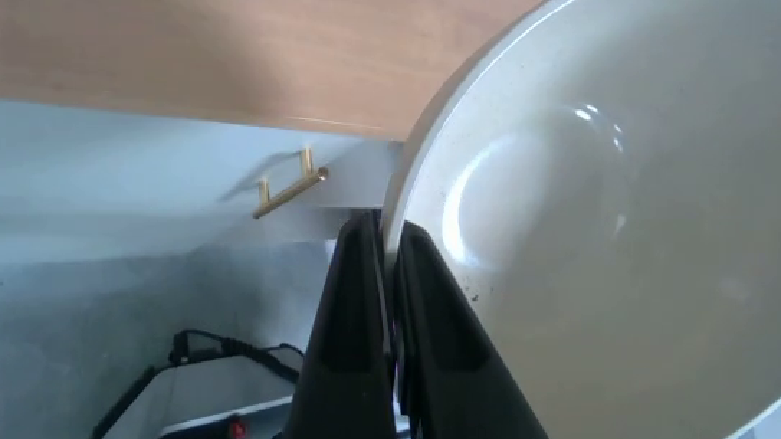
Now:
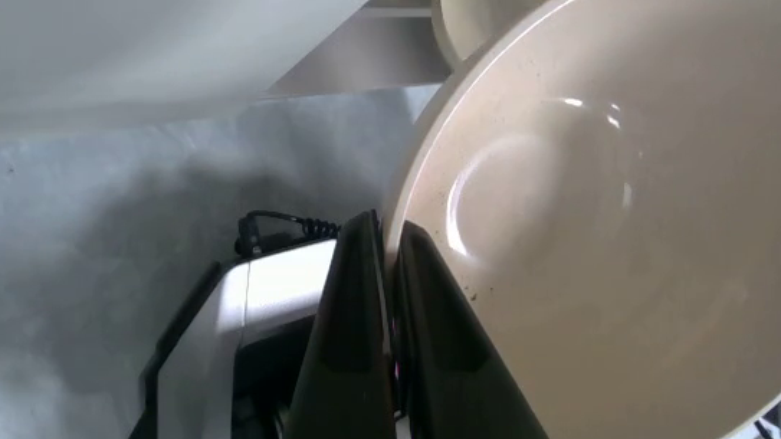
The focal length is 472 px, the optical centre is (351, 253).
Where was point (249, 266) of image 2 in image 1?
[175, 370]
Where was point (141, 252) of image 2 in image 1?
[92, 356]
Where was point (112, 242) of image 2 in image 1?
[70, 346]
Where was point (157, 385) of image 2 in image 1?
out of view
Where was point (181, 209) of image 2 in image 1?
[131, 323]
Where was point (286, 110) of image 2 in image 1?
[227, 252]
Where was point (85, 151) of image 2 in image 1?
[63, 274]
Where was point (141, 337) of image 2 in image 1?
[78, 430]
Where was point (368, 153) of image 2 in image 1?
[291, 289]
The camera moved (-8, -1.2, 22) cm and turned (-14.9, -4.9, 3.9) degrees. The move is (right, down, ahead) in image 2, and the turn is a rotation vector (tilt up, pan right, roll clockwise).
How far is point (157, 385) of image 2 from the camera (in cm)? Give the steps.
In image 1: out of view, so can't triangulate
Depth ≈ 53.0 cm
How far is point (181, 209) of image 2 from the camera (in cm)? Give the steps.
In image 1: (131, 323)
Lens distortion: small
Corrected for the turn = (131, 323) rotated by (14.9, 4.9, -3.9) degrees = (181, 212)
Parallax in y = 212 - 209 = 3 px, too small to triangulate
Depth ≈ 72.6 cm
